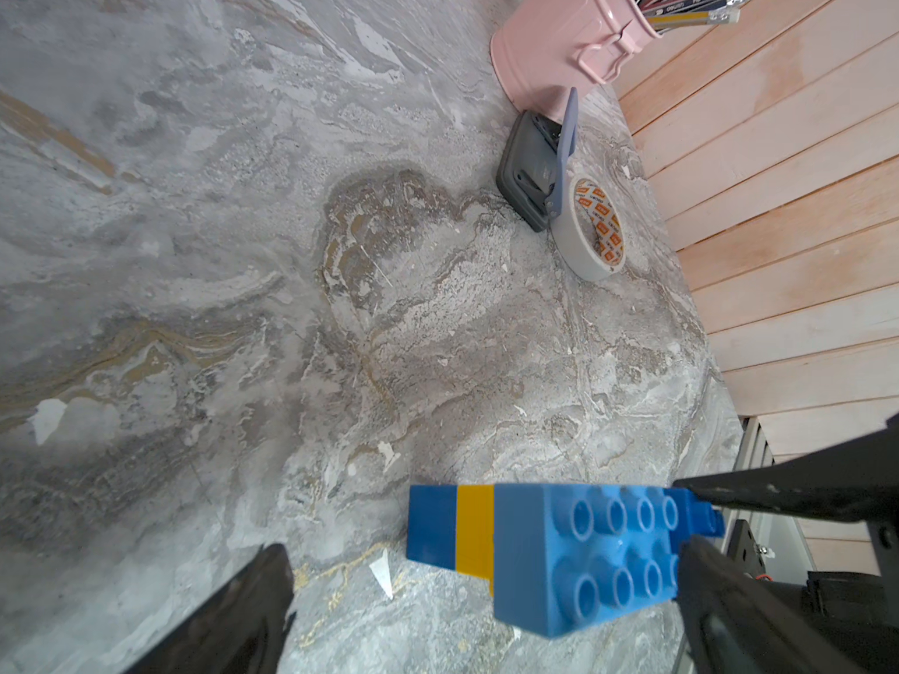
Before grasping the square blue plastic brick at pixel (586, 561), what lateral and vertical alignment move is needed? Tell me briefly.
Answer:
The move is 2.6cm right and 0.6cm down.
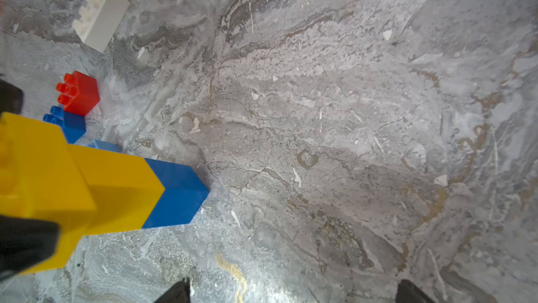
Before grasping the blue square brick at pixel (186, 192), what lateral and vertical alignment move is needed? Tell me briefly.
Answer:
The move is 7.7cm left and 0.8cm up.
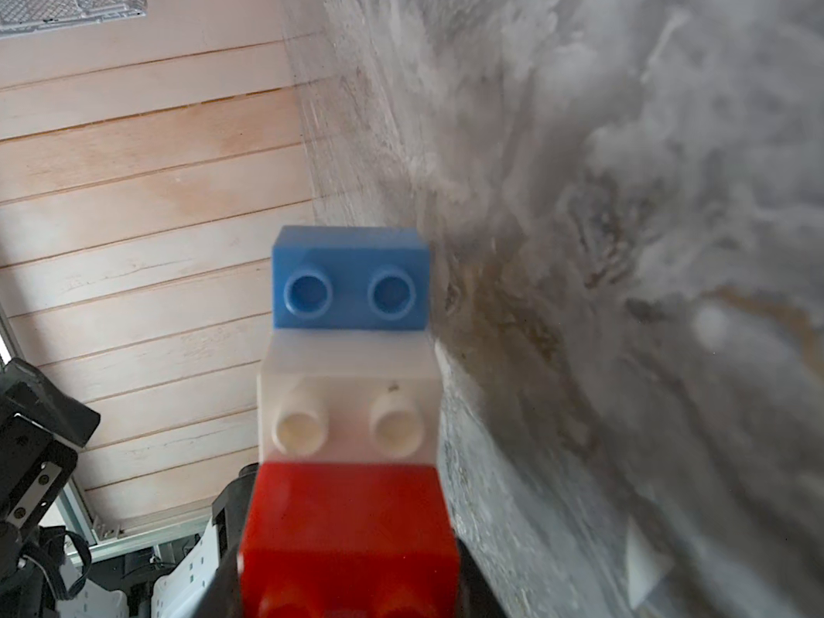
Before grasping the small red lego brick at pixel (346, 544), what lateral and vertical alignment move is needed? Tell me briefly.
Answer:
The move is 0.1cm left and 2.3cm up.
